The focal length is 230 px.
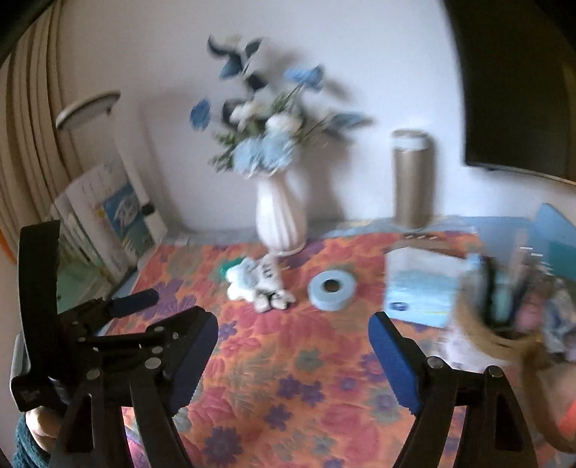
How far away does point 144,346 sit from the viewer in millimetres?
104

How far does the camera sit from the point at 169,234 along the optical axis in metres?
0.579

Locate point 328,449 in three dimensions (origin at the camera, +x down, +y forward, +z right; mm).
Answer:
(209, 151, 39)

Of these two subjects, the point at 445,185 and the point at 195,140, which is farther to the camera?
the point at 195,140

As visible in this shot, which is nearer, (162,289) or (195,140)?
(162,289)

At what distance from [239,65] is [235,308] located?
40.8 centimetres

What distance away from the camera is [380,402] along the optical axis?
18.2cm

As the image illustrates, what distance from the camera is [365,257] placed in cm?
38.7

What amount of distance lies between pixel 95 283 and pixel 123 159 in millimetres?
330

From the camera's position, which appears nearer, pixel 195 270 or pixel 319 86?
pixel 319 86

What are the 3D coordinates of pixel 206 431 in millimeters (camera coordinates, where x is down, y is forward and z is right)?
(223, 181, -96)

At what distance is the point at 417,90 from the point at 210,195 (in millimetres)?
518

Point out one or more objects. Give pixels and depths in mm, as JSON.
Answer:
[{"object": "pale blue tape roll", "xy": [332, 289], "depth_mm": 328}, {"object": "gold cylinder", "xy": [413, 178], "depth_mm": 376}, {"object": "light blue box", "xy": [420, 296], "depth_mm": 230}]

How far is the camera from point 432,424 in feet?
0.121

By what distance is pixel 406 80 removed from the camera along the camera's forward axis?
324mm

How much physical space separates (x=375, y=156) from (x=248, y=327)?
1.279ft

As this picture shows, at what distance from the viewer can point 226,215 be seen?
1.866 feet

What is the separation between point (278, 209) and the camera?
0.391 meters
